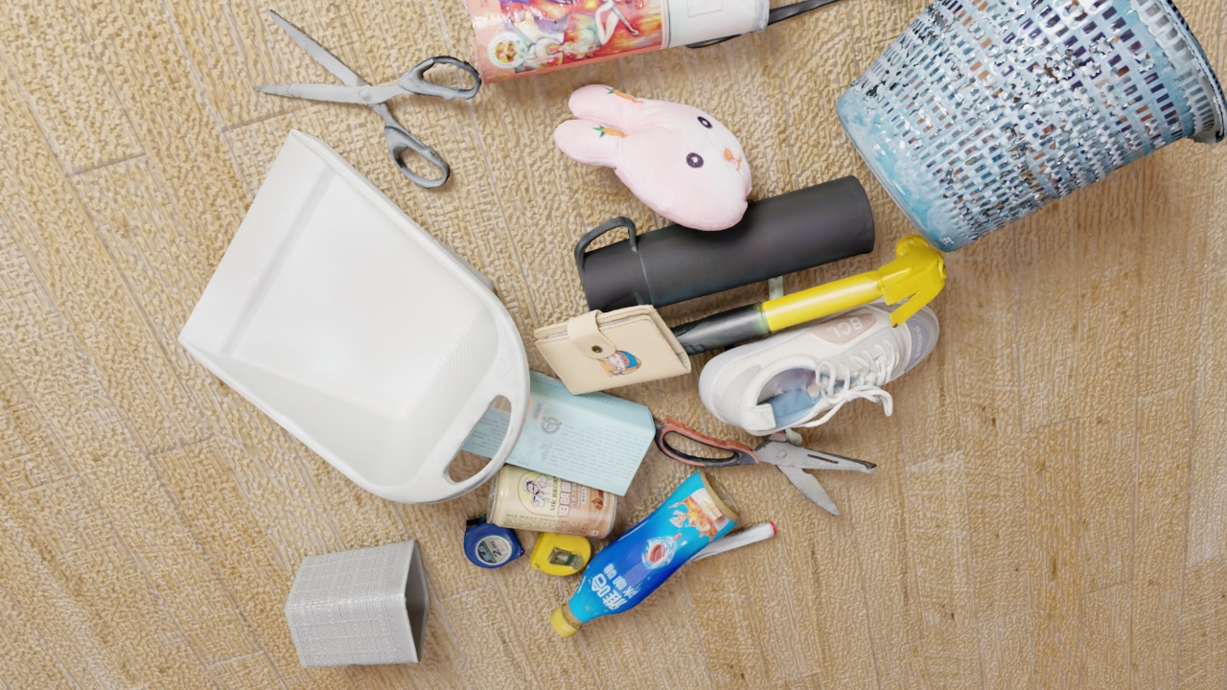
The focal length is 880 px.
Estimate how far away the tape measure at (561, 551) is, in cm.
88.0
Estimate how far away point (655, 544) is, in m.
0.840
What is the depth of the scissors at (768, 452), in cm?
84.0
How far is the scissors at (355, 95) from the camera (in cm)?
67.2
